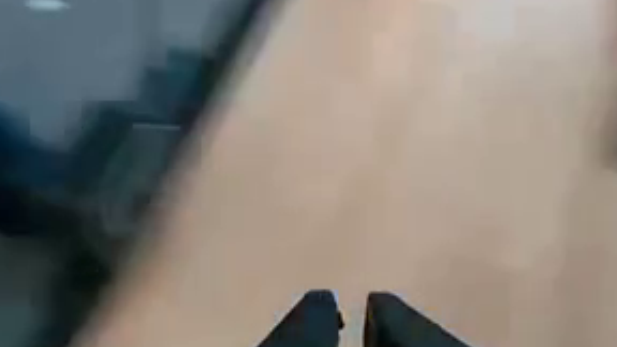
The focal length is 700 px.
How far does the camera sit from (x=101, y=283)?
0.724 ft

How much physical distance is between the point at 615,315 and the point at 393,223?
8.4 centimetres

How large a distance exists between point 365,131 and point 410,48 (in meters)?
0.05

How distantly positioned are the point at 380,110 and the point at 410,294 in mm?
75

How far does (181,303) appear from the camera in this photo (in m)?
0.22

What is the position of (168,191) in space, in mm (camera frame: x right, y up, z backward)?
(-49, -7, -241)

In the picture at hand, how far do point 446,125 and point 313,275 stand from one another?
0.273 ft

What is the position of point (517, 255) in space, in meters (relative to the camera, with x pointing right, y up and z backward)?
(0.075, -0.030, -0.247)

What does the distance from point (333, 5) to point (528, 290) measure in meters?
0.14

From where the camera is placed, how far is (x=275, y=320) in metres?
0.22

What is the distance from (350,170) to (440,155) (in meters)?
0.04

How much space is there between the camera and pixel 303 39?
0.28m

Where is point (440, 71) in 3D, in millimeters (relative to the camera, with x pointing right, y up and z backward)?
(53, 41, -282)

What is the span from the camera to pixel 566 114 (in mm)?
281

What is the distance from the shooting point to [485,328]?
23.2 cm

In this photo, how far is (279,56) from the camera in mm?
274

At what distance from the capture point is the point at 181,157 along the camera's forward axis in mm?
249

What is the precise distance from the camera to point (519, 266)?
24.5 cm
